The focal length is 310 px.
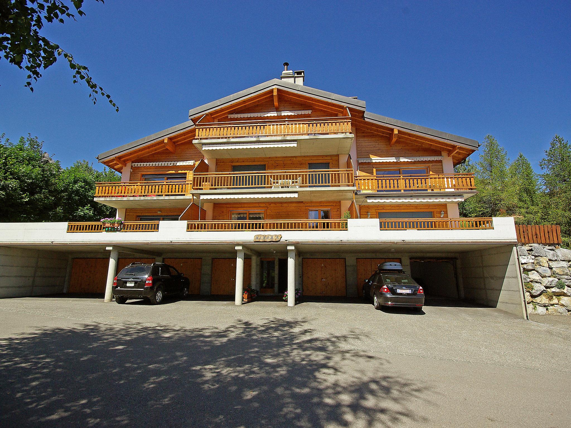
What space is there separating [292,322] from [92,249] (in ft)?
47.4

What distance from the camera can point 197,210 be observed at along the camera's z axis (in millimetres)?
19594

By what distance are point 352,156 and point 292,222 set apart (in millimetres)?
6552

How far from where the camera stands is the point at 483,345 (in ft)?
26.7

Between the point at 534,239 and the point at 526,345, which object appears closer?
the point at 526,345

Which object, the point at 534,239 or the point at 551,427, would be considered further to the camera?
the point at 534,239

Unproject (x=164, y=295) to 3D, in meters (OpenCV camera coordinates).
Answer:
(-5.84, 3.94, 15.12)

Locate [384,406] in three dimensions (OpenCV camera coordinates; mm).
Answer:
(1368, 2654, 4320)

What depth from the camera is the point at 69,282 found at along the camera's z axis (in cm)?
2105

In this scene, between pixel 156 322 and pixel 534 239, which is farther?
pixel 534 239

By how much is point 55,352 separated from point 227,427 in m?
4.88

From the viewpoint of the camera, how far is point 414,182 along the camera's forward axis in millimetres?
18406

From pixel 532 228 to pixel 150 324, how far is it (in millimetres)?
16907

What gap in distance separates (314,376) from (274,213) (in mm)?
15201

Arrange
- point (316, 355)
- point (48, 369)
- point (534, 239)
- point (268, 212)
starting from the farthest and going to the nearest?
point (268, 212), point (534, 239), point (316, 355), point (48, 369)

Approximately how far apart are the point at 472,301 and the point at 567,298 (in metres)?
3.91

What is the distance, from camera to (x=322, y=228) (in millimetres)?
14867

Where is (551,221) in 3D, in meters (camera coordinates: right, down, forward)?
(27.38, 0.73, 32.16)

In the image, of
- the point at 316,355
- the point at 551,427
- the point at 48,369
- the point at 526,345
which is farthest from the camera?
the point at 526,345

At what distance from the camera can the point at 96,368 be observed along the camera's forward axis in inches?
216

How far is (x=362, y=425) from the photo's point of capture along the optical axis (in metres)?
3.75

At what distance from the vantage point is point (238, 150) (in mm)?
19859

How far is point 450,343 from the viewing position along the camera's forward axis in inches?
325
